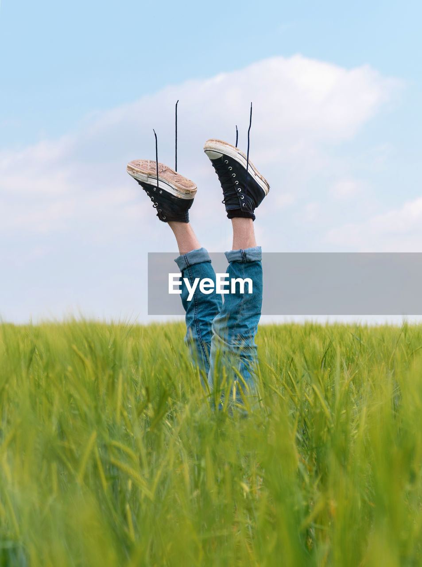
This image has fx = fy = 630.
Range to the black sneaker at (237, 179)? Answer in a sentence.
From where the picture was taken, the black sneaker at (237, 179) is about 2282mm away.

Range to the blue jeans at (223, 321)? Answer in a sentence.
From where the picture was taken, the blue jeans at (223, 321) is about 2168mm away.

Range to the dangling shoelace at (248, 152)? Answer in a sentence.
From where the picture was taken, the dangling shoelace at (248, 152) is about 2318mm away.

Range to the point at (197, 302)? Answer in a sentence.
From where the picture was taken, the point at (197, 302) is about 2475mm away.

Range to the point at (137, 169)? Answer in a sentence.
From where the picture was taken, the point at (137, 169) is about 2552mm away.

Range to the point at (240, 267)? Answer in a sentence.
From where the picture was taken, the point at (240, 267) is about 2165mm away.

